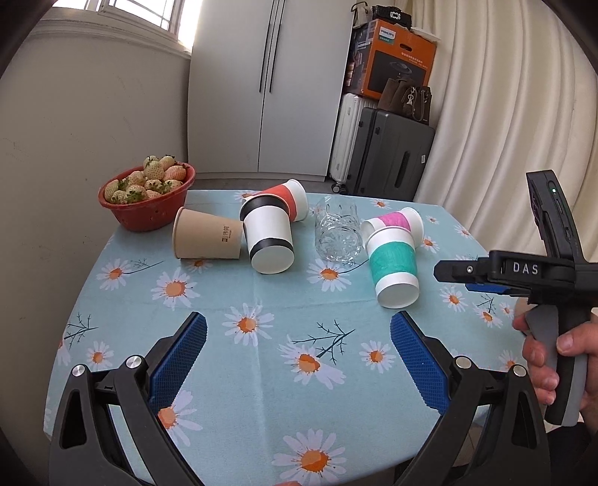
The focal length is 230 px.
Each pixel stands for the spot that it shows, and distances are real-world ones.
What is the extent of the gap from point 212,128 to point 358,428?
5.300ft

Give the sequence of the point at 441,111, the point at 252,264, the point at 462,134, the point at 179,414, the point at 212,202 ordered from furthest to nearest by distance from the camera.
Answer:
the point at 441,111 → the point at 462,134 → the point at 212,202 → the point at 252,264 → the point at 179,414

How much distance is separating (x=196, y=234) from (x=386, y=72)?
137.1 centimetres

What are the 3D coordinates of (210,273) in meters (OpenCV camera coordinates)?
(-0.116, 0.030, 0.284)

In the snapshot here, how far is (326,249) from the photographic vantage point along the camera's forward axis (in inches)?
12.71

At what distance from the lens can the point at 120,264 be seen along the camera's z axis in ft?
0.859

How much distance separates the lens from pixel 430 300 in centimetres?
29.5

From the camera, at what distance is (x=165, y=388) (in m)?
0.063

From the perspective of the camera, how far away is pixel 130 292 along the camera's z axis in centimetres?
23.1

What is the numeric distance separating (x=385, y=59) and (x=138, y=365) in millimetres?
1506

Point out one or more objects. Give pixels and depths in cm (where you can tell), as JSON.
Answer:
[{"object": "black-banded cup", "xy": [268, 236], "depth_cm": 27.1}, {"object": "brown cup", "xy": [206, 234], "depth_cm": 26.6}, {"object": "white cupboard", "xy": [269, 86], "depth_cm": 118.2}, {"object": "clear glass", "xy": [337, 233]}, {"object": "curtain", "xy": [505, 112]}, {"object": "orange-banded cup", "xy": [288, 197], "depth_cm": 35.0}]

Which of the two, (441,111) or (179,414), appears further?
(441,111)

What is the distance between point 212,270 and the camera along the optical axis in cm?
28.7

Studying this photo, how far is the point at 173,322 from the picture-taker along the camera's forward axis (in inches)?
8.53

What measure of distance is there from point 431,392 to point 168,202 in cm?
37.0

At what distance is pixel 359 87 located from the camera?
3.533 ft

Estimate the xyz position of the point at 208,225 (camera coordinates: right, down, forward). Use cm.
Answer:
(-11.4, -3.0, 27.0)

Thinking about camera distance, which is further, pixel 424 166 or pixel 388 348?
pixel 424 166
